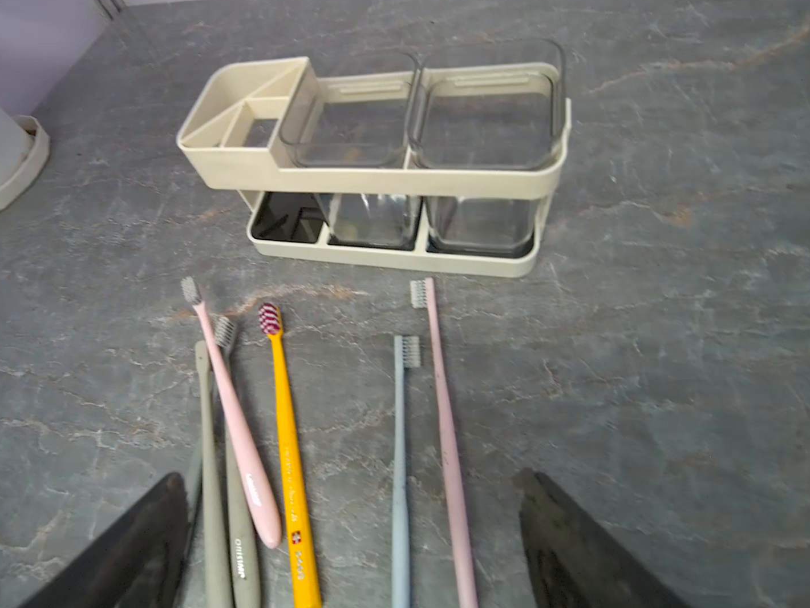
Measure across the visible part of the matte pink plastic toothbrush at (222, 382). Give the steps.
True size ~ 18.3 cm
Edge pixels: (189, 277), (276, 547)
Size in the image = sqrt((276 - 189)**2 + (547 - 277)**2) = 284 px
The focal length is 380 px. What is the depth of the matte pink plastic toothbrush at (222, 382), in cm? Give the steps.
Depth = focal length * true size / size in the image = 380 * 18.3 / 284 = 24.5 cm
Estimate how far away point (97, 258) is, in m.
0.388
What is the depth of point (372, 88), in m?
0.248
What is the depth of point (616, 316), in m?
0.245
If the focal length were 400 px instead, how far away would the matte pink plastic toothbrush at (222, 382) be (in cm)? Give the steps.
Depth = focal length * true size / size in the image = 400 * 18.3 / 284 = 25.8 cm
